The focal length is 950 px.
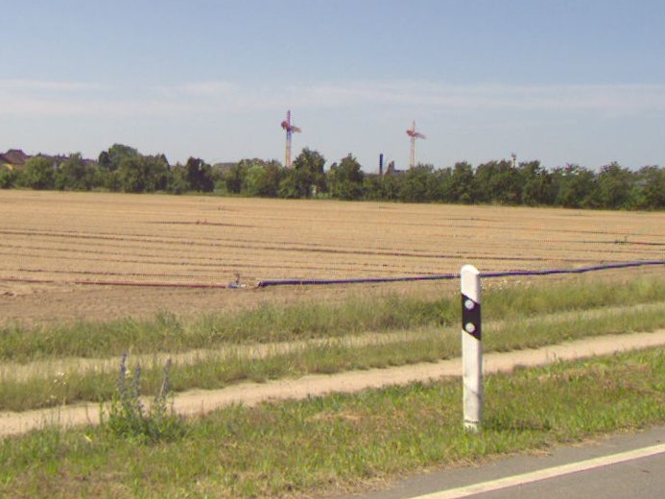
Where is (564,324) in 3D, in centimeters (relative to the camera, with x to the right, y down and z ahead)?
(306, 97, 1374)

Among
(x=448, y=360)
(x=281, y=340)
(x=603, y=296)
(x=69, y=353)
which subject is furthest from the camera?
(x=603, y=296)

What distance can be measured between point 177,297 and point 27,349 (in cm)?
500

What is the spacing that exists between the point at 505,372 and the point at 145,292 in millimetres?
7380

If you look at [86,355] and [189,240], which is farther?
[189,240]

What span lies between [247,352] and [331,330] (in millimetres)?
3184

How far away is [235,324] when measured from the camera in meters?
12.2

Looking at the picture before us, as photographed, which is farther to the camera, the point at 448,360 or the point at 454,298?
the point at 454,298

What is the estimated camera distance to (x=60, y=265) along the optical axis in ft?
69.5

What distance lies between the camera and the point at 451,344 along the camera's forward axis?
1192cm

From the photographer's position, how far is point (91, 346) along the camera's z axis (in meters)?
10.5

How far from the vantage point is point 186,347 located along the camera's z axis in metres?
11.2

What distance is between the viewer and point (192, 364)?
944 cm

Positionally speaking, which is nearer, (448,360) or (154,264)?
(448,360)

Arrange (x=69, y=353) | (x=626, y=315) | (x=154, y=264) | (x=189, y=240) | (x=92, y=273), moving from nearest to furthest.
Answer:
1. (x=69, y=353)
2. (x=626, y=315)
3. (x=92, y=273)
4. (x=154, y=264)
5. (x=189, y=240)

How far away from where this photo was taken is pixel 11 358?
9.87 metres

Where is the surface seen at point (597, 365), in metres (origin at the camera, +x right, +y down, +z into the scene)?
(2.70, 1.15, 10.67)

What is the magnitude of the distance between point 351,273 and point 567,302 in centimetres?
538

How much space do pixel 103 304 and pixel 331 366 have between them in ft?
15.9

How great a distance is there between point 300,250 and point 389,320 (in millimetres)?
15404

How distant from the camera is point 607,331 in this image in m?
14.2

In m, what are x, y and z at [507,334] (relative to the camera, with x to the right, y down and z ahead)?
(2.13, 1.01, 12.58)

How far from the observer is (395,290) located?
57.2 ft
